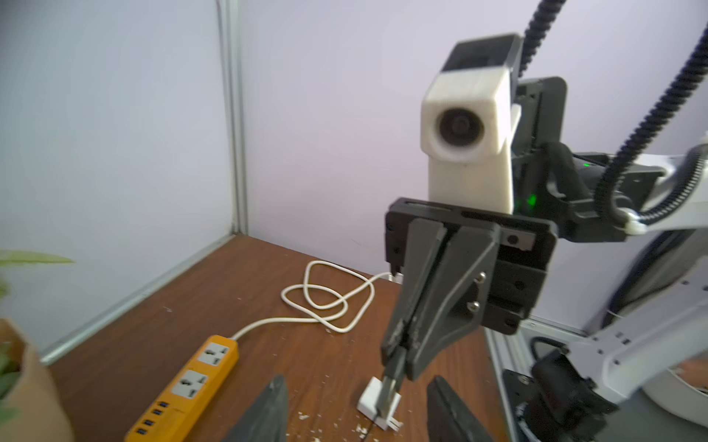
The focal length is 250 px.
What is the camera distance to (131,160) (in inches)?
16.93

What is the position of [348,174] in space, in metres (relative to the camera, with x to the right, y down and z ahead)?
(-0.014, -0.149, 0.613)

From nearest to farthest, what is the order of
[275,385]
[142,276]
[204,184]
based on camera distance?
[275,385], [142,276], [204,184]

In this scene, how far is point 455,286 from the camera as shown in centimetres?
12.8

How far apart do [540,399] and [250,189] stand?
2.508 feet

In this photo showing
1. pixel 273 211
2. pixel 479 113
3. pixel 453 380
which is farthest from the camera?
pixel 273 211

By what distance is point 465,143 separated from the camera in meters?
0.126

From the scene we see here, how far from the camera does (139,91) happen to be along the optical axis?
0.413 metres

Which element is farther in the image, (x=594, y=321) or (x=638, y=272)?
(x=594, y=321)

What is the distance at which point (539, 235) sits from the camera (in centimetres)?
14.3

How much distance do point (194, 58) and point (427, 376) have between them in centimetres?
72.8

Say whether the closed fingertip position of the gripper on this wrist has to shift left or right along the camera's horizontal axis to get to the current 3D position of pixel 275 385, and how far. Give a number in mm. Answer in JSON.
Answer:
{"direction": "left", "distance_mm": 28}

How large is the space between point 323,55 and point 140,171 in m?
0.412

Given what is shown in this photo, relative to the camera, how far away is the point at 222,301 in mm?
527

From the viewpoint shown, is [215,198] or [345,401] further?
[215,198]

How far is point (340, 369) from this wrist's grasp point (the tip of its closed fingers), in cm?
38.8

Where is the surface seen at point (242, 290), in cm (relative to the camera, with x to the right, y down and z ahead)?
(-25.4, 10.6, 56.3)

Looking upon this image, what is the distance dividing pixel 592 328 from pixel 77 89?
1079 millimetres

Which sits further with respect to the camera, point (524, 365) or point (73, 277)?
point (524, 365)

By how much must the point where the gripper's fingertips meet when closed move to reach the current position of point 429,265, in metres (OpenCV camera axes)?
(0.043, -0.037, 0.046)

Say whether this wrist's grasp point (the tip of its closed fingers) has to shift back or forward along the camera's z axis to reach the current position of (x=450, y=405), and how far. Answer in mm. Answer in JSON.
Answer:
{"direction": "back", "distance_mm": 19}

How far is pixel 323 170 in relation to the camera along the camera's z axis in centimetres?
62.7

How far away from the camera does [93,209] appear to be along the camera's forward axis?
15.64 inches

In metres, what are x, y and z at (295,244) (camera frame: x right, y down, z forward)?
(-0.176, 0.014, 0.741)

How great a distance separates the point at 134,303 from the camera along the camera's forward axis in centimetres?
48.5

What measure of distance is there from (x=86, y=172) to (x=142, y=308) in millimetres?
245

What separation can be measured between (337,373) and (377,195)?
14.80 inches
